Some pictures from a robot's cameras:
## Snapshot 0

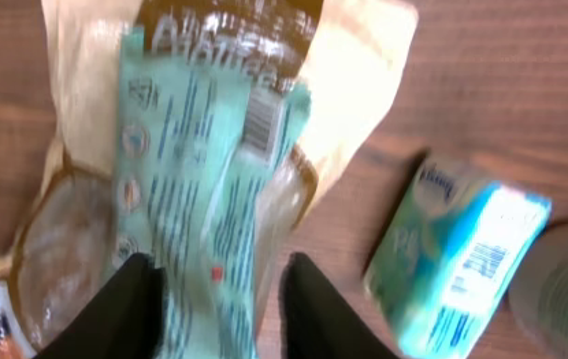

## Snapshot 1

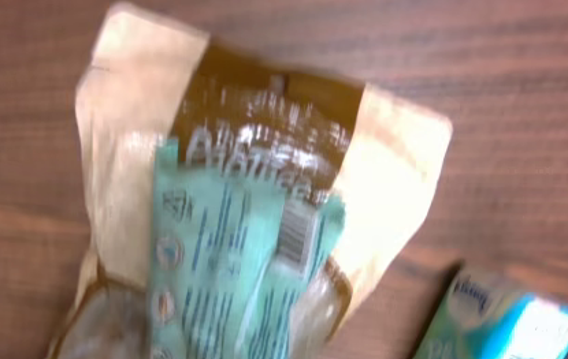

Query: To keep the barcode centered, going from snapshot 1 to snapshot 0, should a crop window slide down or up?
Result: up
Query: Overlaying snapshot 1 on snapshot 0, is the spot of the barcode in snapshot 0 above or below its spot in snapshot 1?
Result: above
